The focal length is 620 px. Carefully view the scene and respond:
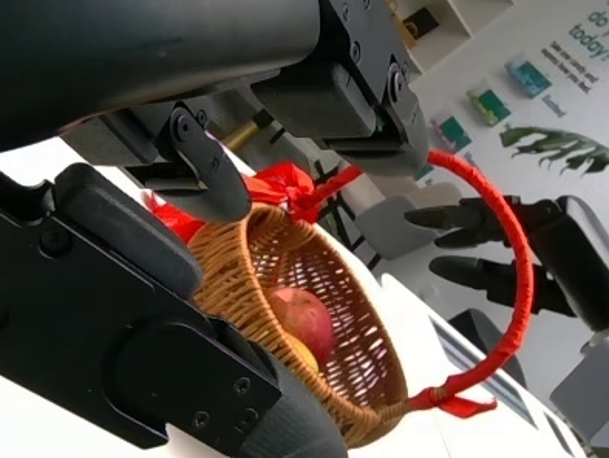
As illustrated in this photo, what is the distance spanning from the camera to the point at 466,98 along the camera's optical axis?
3.813 meters

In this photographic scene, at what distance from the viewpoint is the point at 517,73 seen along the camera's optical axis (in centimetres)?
364.6

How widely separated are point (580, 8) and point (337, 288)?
3.688 m

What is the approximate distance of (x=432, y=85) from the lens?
4.056m

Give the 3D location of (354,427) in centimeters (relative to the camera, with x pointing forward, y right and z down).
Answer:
(37.7, 3.1, 12.2)

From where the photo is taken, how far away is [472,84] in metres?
3.829

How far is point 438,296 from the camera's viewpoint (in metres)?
3.210

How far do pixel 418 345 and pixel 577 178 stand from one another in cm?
261.5

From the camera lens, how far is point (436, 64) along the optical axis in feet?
13.482

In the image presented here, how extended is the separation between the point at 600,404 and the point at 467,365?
2.188 feet

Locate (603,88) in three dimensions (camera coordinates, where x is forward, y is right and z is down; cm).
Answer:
(322.3, 160.3, -75.0)

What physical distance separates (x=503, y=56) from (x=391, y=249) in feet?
5.141

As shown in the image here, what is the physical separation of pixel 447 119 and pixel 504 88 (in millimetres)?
389

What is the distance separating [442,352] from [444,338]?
61 millimetres

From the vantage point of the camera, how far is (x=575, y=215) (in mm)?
386

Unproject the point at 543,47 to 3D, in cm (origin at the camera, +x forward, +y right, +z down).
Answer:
(360.7, 143.0, -108.9)

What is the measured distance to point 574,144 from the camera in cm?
202.6

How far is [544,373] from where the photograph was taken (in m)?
2.754
